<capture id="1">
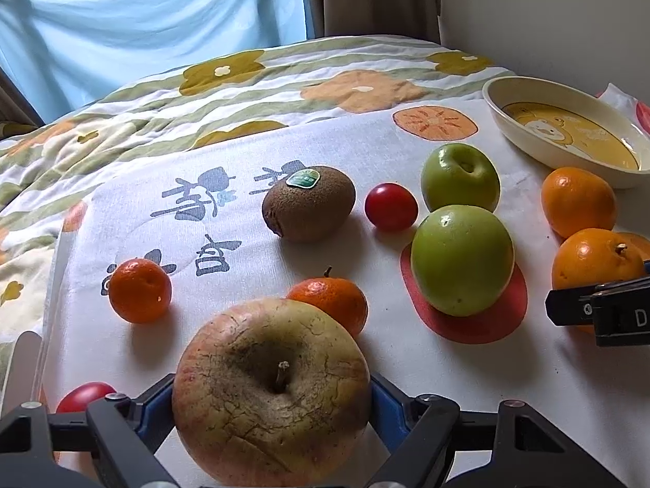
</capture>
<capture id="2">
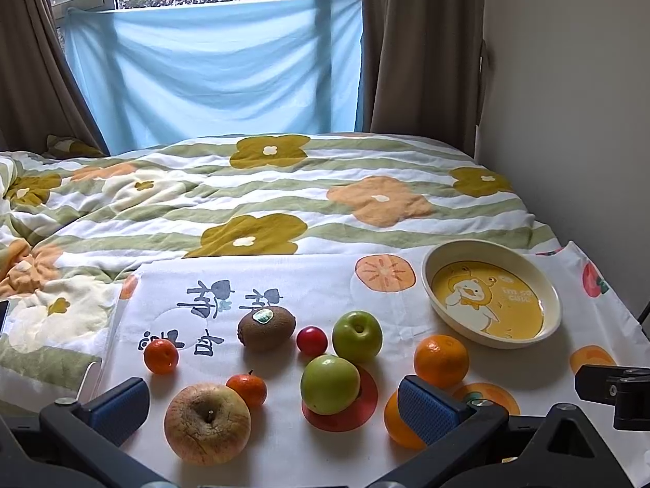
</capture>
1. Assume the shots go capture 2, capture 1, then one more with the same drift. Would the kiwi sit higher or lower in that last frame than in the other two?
Higher.
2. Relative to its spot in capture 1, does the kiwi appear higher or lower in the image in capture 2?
Lower.
